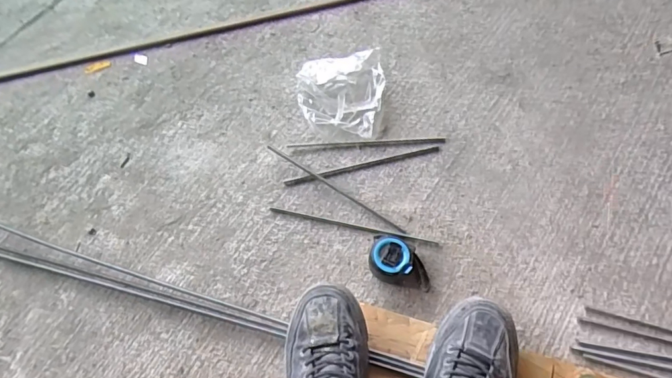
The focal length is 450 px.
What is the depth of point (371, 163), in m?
0.734
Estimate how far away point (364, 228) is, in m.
0.675
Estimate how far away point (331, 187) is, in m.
0.707
